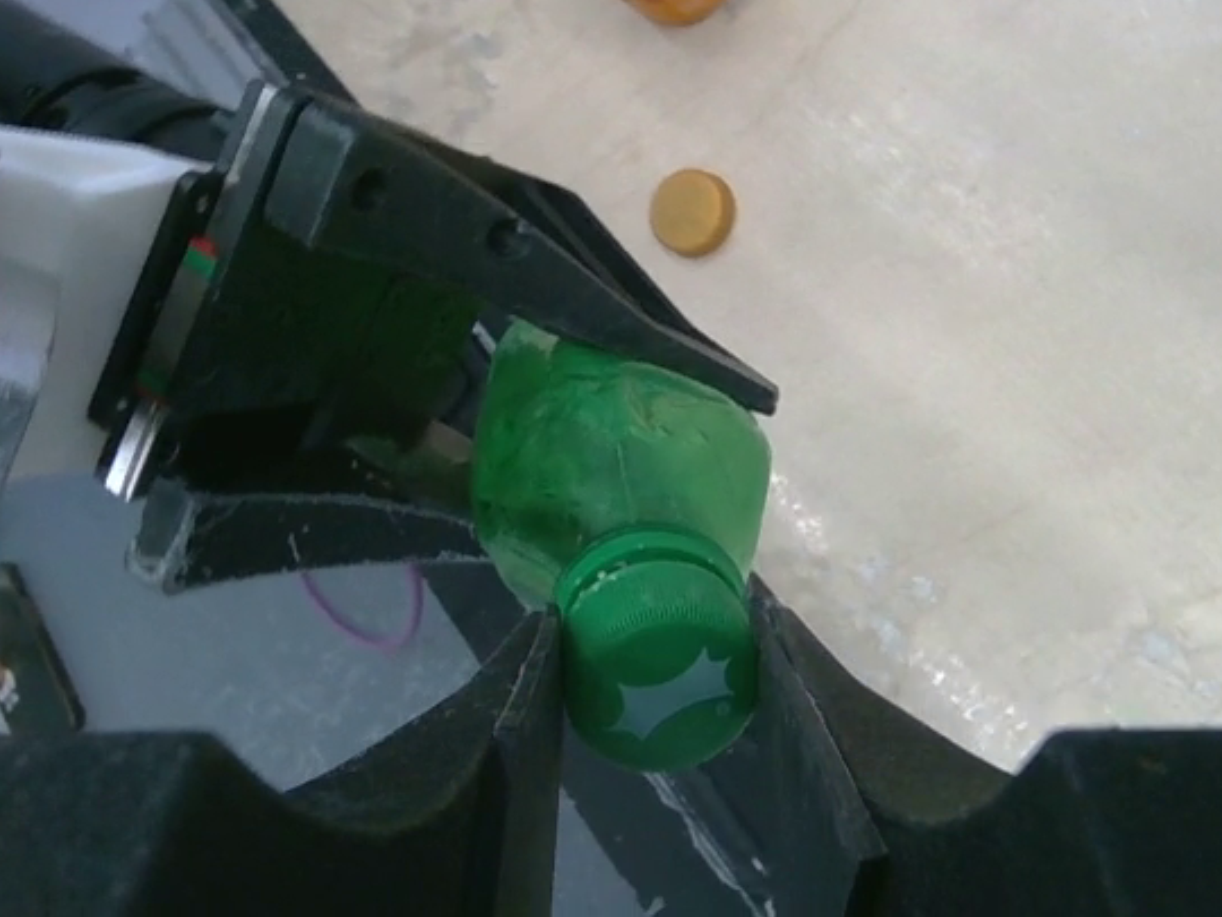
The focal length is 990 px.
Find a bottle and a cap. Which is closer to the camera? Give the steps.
Bottle: at (621, 458), depth ≈ 18.1 cm
Cap: at (661, 650), depth ≈ 13.1 cm
Compare the depths: 13.1 < 18.1
Closer: cap
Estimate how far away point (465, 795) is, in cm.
7.0
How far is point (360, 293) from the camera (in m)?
0.203
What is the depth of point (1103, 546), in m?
0.374
